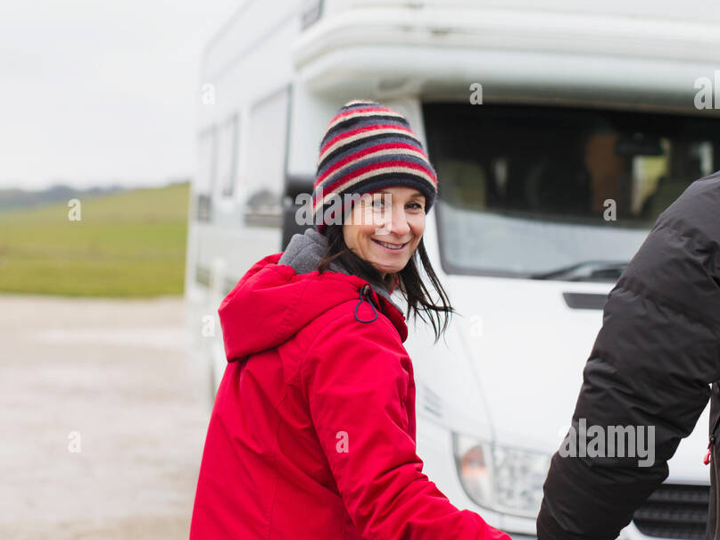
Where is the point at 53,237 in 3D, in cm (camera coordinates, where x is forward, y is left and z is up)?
(6030, 1563, 164)

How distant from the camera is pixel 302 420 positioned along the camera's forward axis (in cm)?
214

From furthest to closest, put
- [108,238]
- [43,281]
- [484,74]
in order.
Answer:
[108,238] > [43,281] > [484,74]

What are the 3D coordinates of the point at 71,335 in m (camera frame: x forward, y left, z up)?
(20.22, 4.91, -1.11)

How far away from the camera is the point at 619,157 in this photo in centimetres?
477

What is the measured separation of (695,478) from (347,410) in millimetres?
2126

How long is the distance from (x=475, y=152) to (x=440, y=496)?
264 centimetres

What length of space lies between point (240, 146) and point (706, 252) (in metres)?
5.80

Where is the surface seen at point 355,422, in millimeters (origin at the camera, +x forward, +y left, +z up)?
(2080, 8, -266)

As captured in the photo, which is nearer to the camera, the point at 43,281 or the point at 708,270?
the point at 708,270

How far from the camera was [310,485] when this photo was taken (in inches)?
84.9

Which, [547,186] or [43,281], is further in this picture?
[43,281]

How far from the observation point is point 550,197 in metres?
4.66

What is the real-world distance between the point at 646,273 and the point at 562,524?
48 centimetres

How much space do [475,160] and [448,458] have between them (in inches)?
50.4

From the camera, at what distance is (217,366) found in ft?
23.5

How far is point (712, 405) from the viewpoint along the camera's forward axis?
221cm

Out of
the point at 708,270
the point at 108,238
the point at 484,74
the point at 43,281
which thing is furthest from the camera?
the point at 108,238

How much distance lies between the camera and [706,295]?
1955 mm

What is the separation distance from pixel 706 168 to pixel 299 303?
10.3 feet

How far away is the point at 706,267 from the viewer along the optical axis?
6.41ft

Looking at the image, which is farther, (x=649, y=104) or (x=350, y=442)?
(x=649, y=104)

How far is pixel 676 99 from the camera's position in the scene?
181 inches
